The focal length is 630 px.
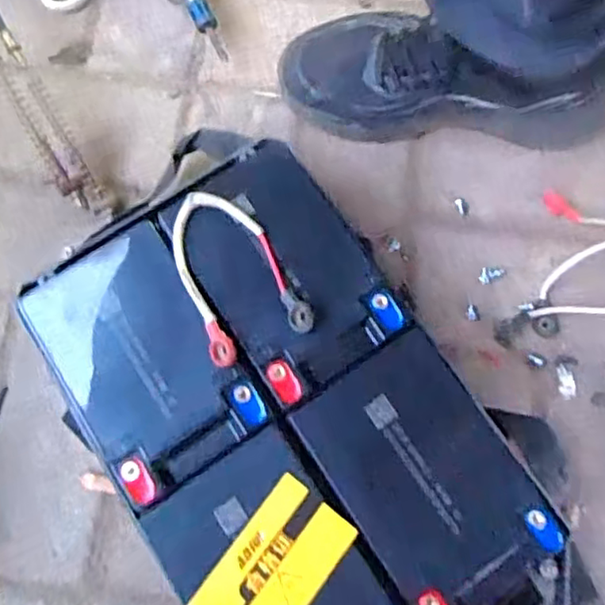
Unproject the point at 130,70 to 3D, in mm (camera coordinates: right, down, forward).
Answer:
(-151, -206, 547)

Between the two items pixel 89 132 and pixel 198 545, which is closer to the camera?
pixel 198 545

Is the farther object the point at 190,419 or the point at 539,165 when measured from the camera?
the point at 539,165

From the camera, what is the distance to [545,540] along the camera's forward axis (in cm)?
36.6

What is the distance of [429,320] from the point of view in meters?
0.483

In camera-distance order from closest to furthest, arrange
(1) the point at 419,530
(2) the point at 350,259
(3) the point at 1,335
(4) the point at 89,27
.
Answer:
(1) the point at 419,530 → (2) the point at 350,259 → (3) the point at 1,335 → (4) the point at 89,27

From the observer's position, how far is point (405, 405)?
1.251 feet

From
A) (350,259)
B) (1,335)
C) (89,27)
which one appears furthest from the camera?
(89,27)

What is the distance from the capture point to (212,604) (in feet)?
1.193

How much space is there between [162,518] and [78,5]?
448 millimetres

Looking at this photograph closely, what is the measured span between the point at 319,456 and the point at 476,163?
0.934 feet

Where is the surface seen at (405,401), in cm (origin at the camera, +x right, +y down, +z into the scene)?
(6.2, 5.8, 38.2)

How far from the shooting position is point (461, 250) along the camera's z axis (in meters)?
0.502

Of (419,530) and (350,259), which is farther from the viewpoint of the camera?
(350,259)

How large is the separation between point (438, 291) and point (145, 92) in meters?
0.303

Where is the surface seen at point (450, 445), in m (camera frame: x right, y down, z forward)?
(0.088, 0.083, 0.376)

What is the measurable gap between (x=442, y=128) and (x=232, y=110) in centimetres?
18.0

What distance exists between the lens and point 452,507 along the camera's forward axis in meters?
0.365

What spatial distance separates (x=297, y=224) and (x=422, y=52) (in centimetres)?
16.1

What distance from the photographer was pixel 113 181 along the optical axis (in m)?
0.521

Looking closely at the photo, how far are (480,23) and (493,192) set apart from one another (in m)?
0.168

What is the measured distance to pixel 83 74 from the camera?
546 millimetres

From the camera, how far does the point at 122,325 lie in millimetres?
391
